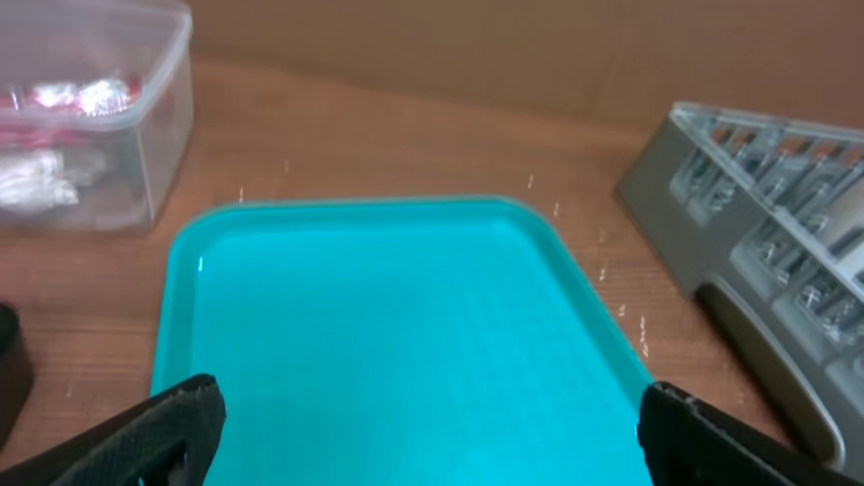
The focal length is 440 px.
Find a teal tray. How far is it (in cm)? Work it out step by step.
Pixel: (397, 326)
Endpoints: (158, 342), (627, 342)
Apparent size = 627 − 158 = 469 px
Actual size ≈ 30.7 cm
Depth = focal length × actual size / apparent size = 440 × 30.7 / 469 = 28.8 cm
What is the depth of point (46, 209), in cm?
29.1
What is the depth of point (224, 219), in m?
0.32
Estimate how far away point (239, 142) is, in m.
0.42
